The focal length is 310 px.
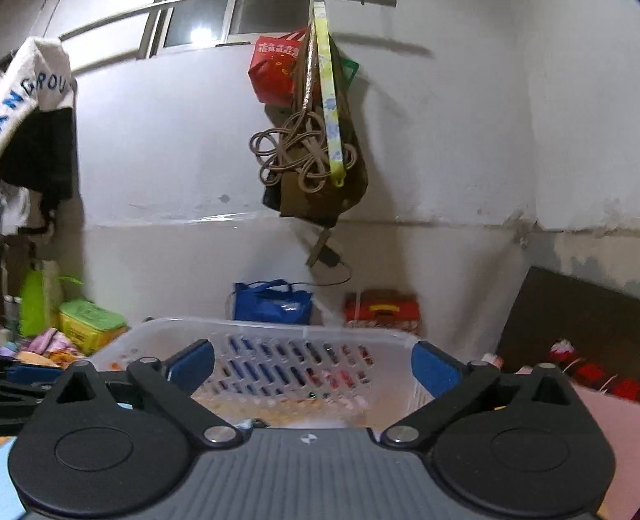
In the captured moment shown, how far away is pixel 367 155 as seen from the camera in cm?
97.9

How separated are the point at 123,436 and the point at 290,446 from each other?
35 millimetres

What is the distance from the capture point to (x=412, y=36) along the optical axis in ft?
3.037

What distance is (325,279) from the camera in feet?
3.324

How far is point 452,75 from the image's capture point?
94.7 cm

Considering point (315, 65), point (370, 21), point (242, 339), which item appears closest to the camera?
point (242, 339)

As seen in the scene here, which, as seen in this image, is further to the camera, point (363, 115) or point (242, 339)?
point (363, 115)

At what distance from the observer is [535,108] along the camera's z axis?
36.57 inches

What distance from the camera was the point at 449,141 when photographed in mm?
980

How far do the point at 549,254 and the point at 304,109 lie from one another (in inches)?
39.02

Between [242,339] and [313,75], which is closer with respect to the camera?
[242,339]

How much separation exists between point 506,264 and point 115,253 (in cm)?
148.2

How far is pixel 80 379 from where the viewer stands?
67 millimetres

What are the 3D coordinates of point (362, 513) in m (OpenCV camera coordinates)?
(0.007, 0.039, 0.035)

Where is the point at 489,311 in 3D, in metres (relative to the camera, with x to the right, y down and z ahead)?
(0.660, 0.194, 1.064)

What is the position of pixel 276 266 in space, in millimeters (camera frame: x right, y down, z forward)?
(-141, 21, 1005)

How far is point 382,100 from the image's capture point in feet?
3.136

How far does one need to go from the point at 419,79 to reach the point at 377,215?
54.2 cm

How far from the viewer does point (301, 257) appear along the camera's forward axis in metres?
1.005

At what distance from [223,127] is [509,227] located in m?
1.095

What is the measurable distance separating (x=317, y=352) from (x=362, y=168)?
0.606m

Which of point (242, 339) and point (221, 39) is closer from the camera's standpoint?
point (242, 339)

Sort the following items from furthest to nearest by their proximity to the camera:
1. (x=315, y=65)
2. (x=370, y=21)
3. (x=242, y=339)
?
1. (x=370, y=21)
2. (x=315, y=65)
3. (x=242, y=339)
